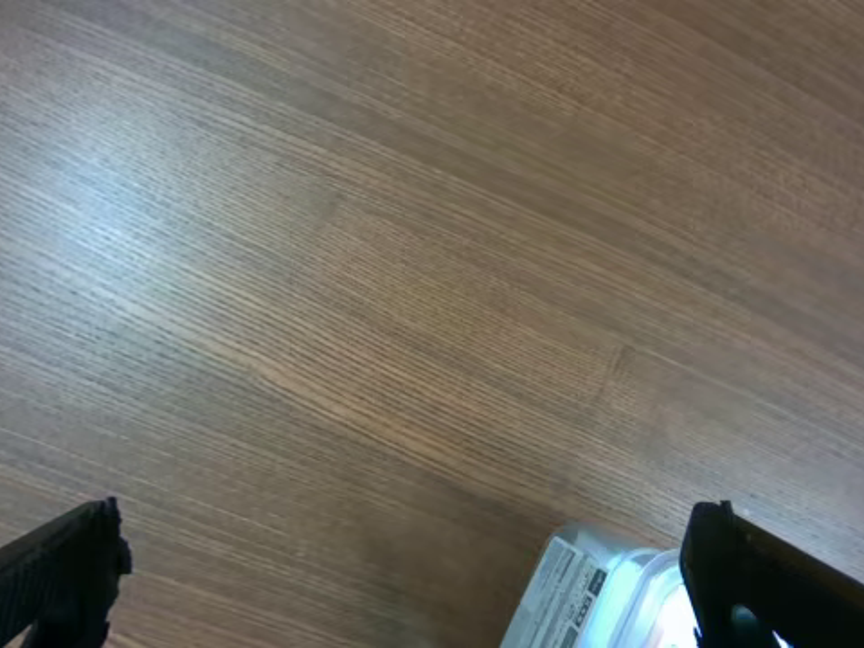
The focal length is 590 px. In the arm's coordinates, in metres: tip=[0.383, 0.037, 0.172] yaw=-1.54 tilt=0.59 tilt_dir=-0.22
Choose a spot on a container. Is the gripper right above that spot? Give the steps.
Container: pixel (607, 600)
Spot straight below the gripper: (340, 441)
Offset right in the image ≈ 0.093 m
Offset up in the image ≈ -0.051 m
Image right, in the arm's axes = (cos(yaw), sin(yaw)) = (cos(-1.54), sin(-1.54)) = (0.031, -1.000)
Image up, in the arm's axes = (-sin(yaw), cos(yaw)) = (1.000, 0.031)
Move = offset right × image right + offset up × image up = 0.093 × (0.031, -1.000) + (-0.051) × (1.000, 0.031) = (-0.048, -0.095) m
Target = tip + move = (0.383, 0.037) + (-0.048, -0.095) = (0.335, -0.058) m
Length of the move = √((-0.048)² + (-0.095)²) = 0.106 m
Lined up (within 0.02 m)? 0.106 ≥ 0.02, so no
